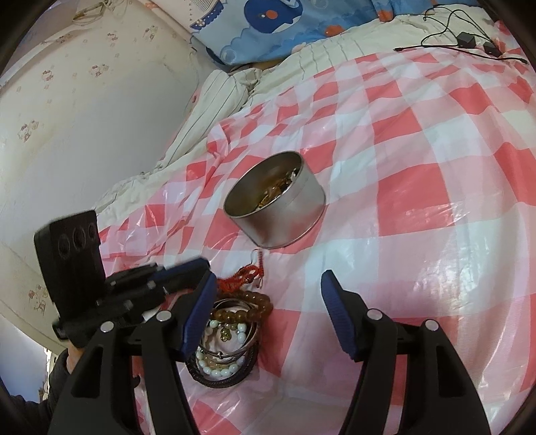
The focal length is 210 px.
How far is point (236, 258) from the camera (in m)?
0.23
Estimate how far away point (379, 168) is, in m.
0.16
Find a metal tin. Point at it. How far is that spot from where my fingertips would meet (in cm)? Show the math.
Where the fingertips would meet: pixel (270, 281), depth: about 12.9 cm
Metal tin: pixel (285, 219), depth: about 18.2 cm
Ahead = object depth - fingertip depth = 18.2 - 12.9 = 5.3 cm
Right of the fingertips: about 1.3 cm
Down from the fingertips: about -4.1 cm
Straight-line distance = sqrt(ahead^2 + right^2 + down^2) = sqrt(5.3^2 + 1.3^2 + (-4.1)^2) = 6.8 cm
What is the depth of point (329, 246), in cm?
15.7
